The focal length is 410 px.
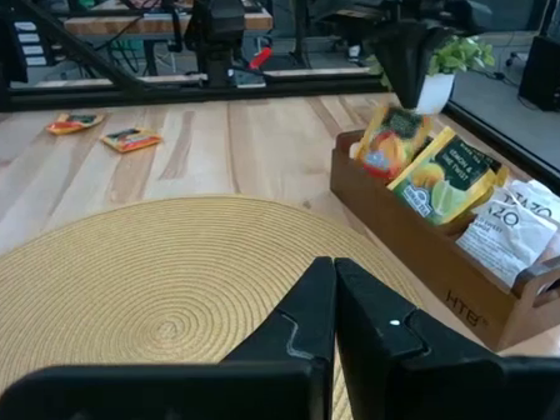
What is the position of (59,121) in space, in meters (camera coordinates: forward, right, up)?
(0.648, -0.343, 0.137)

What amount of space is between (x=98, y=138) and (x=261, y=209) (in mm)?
316

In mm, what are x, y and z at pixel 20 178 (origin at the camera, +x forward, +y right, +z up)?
(491, -305, 38)

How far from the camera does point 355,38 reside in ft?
1.26

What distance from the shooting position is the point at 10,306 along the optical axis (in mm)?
310

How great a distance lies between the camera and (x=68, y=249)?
1.209 feet

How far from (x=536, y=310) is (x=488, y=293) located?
34mm

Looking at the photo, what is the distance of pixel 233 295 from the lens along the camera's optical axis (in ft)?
1.03

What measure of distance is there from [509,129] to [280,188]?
3004mm

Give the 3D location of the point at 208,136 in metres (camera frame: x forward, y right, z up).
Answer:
(0.592, -0.103, 0.105)

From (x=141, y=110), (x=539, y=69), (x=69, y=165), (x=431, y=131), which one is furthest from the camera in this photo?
(x=539, y=69)

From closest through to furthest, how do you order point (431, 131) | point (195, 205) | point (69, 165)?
point (431, 131) → point (195, 205) → point (69, 165)

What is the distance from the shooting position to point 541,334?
0.27m

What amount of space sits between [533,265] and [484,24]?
0.850 feet

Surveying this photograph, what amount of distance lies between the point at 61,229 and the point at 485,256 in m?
0.37

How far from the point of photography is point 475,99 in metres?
3.46

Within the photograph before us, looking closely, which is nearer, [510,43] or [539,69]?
[539,69]

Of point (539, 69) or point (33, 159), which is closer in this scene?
point (33, 159)

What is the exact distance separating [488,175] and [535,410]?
0.31m

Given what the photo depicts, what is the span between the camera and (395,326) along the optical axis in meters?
0.07

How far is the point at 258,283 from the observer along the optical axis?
0.33 metres

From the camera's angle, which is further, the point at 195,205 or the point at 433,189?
the point at 195,205

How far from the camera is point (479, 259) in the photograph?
0.28m
